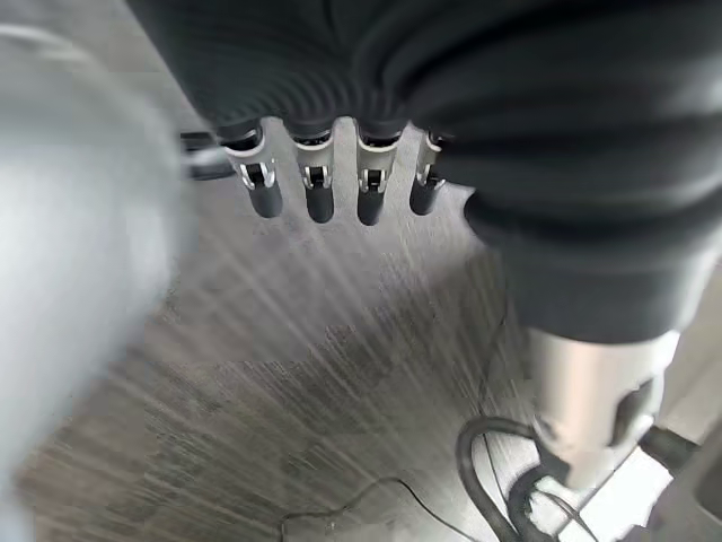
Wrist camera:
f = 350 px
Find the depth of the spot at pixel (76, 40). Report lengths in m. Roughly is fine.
0.46

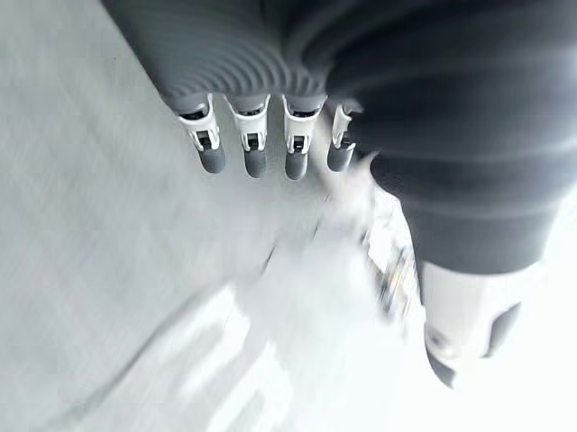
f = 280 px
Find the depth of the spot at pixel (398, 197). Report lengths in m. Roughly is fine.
0.07

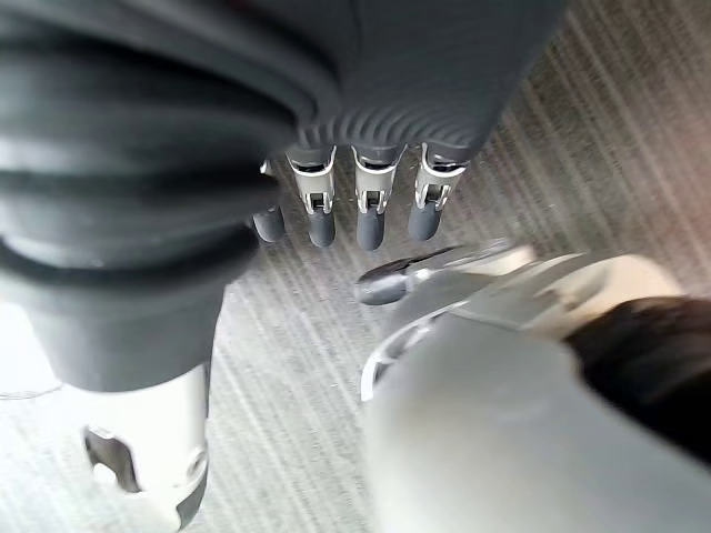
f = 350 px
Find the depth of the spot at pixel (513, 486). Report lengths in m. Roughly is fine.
0.13

